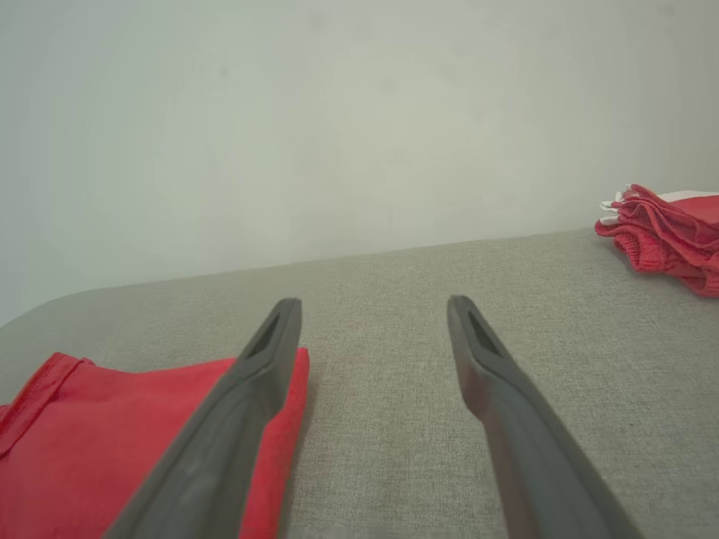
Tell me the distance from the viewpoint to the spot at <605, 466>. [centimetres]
Maybe 15.7 centimeters.
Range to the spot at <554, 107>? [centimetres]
It's roughly 48.2 centimeters from the lens.
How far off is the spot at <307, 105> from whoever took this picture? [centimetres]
Around 55.2 centimeters.
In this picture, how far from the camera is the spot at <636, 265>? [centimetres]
I'd say 27.4 centimeters.
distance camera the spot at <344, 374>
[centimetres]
Its depth is about 24.8 centimeters.
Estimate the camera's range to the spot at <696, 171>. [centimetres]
It's roughly 47.0 centimeters from the lens.
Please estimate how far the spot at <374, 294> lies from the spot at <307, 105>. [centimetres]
I get 34.5 centimeters.
